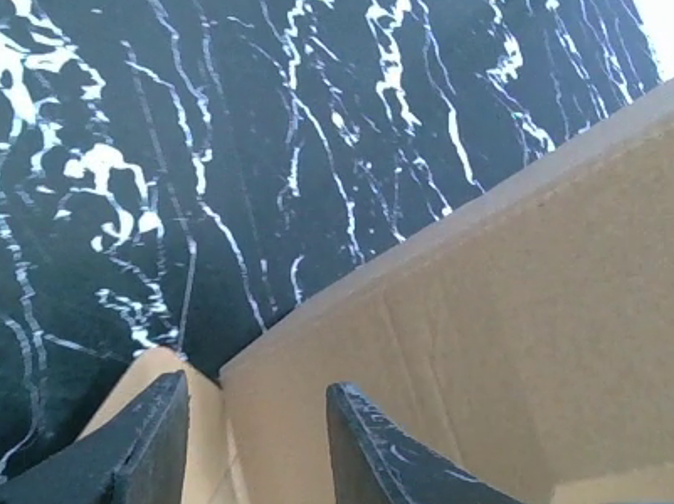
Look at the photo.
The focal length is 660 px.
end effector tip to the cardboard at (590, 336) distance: 0.07 m
